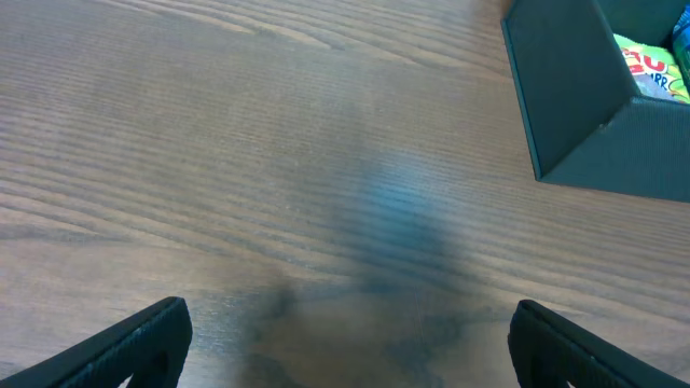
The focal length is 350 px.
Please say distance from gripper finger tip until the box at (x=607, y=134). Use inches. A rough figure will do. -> 8 in.
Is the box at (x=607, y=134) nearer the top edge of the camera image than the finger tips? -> Yes.
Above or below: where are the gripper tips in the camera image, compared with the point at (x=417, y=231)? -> Below.
